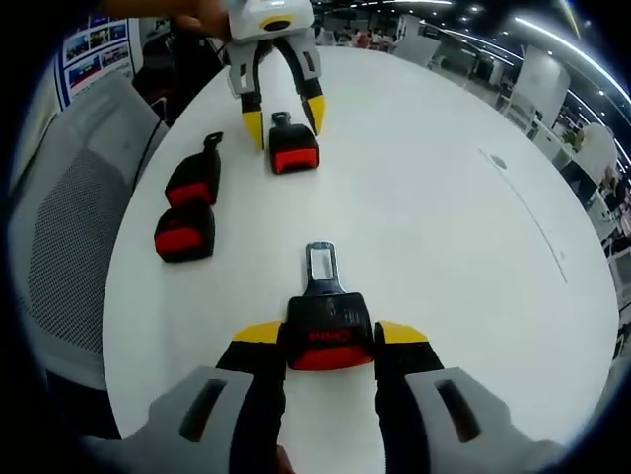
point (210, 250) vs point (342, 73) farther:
point (342, 73)
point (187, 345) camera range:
117 mm
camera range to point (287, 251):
170 mm
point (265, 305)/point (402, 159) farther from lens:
point (402, 159)
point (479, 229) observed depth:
201 mm
